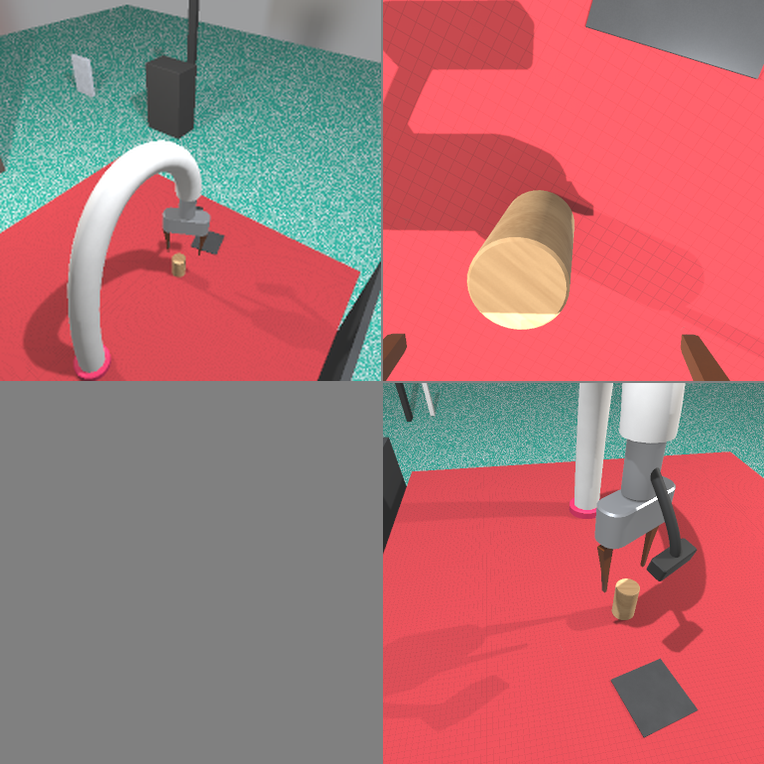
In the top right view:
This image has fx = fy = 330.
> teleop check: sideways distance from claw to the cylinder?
0.9cm left
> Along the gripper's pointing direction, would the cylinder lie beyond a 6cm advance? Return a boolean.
false
